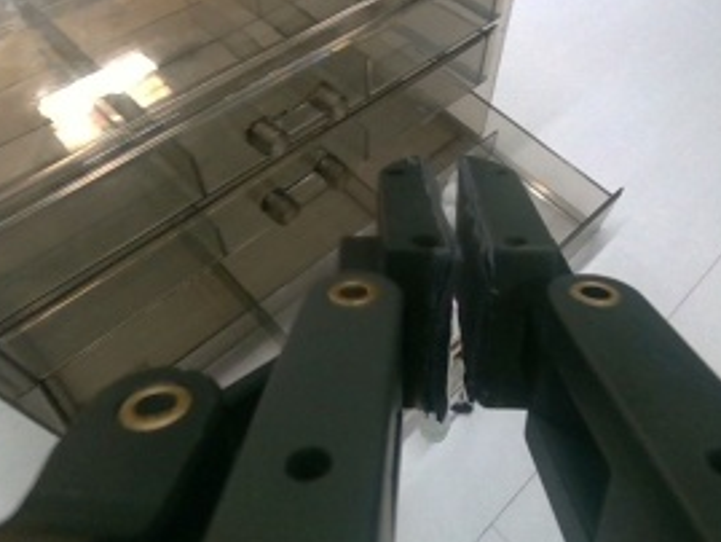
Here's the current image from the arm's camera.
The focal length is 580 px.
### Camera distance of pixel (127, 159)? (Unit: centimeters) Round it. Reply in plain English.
Roughly 16 cm from the viewpoint.

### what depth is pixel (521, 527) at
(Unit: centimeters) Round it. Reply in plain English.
20 cm.

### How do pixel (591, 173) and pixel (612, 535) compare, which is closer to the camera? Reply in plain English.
Should be pixel (612, 535).

